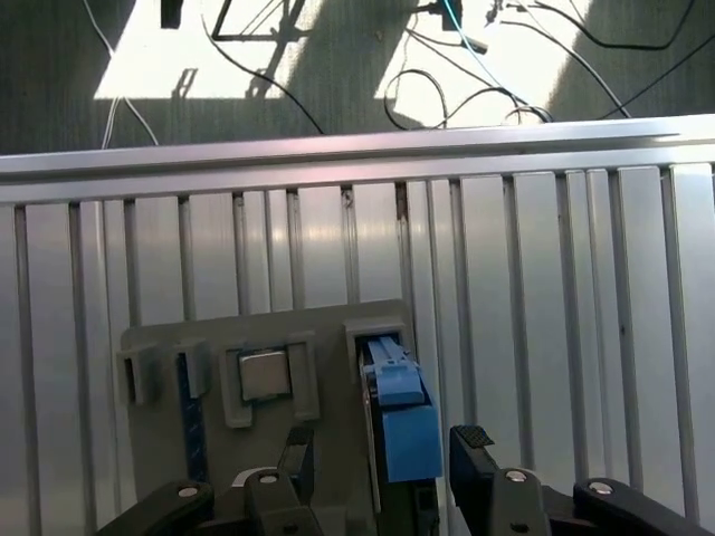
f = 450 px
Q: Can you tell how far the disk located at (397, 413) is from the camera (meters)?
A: about 0.163 m
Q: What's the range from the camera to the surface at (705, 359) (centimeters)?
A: about 32.9 cm
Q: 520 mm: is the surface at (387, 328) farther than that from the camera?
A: no
